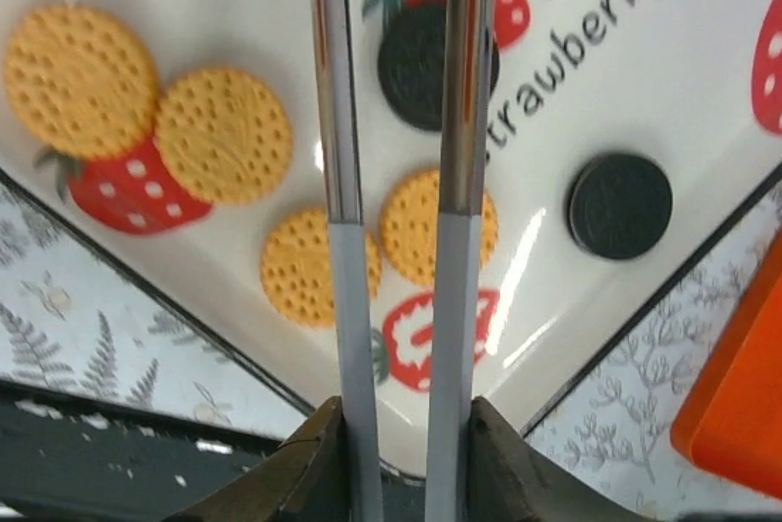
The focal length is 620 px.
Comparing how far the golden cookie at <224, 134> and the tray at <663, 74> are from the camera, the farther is the tray.
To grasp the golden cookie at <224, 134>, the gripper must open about 2 inches.
